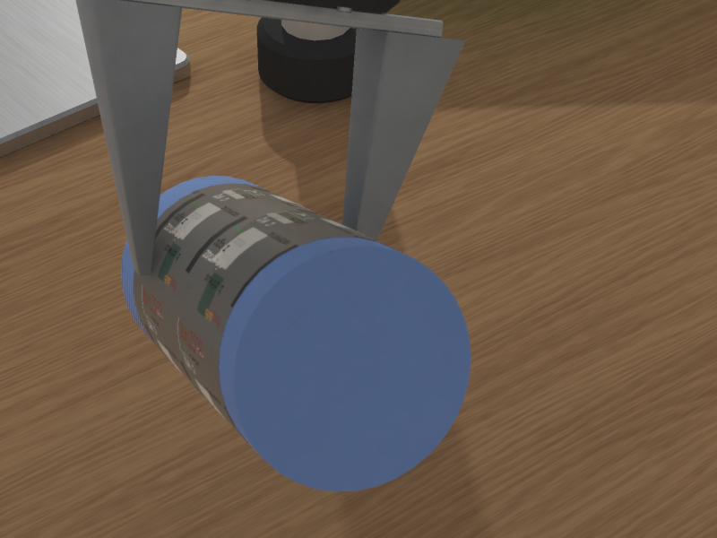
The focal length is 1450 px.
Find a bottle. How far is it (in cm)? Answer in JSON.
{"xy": [302, 333], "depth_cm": 39.2}
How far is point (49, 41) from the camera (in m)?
0.849
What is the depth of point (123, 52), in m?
0.456
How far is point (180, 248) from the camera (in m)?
0.465
